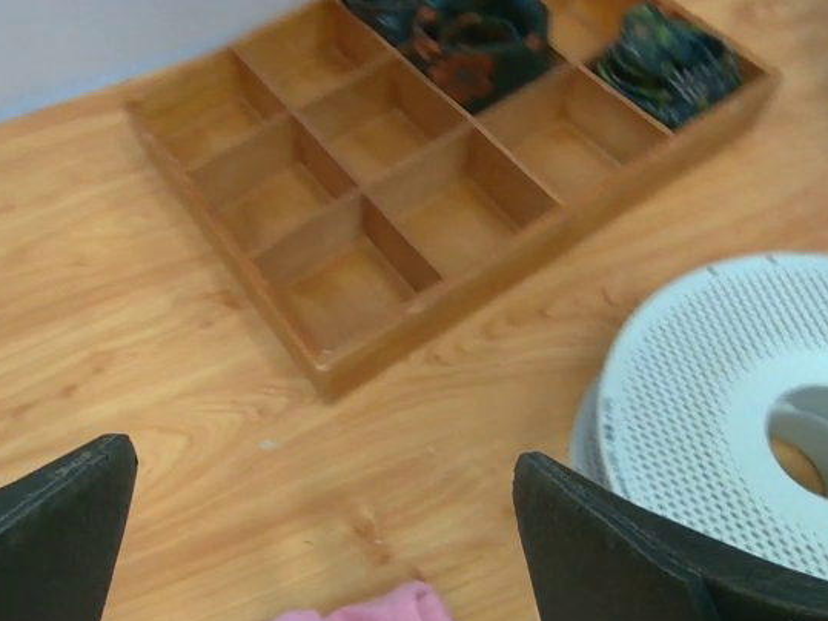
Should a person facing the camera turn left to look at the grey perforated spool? yes
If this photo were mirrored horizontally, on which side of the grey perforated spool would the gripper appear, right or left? right
